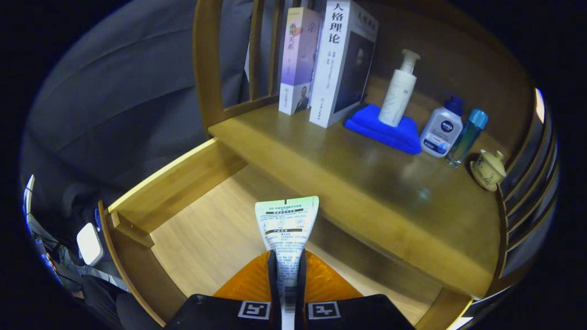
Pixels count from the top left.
What distance is there between the point at (410, 221) and the point at (271, 53) in cm? Reply in plain English.
=> Just about 35.4 centimeters.
How far into the scene is the point at (240, 290), counting from the camera in cm? Reply in plain English.
=> Its depth is about 7.2 centimeters.
The point at (141, 196) or the point at (185, 88), farther from camera? Reply in plain English.
=> The point at (185, 88) is the more distant one.
What's the spatial distance between the point at (322, 187) and the point at (185, 88) in cm? Reply in plain English.
=> approx 76.2 centimeters
The point at (391, 84) vs the point at (322, 187): is the first one farther from the camera? Answer yes or no.
=> Yes.
Which lies at a shorter distance from the camera: the point at (271, 53) or the point at (410, 221)? Reply in plain English.
=> The point at (410, 221) is closer.
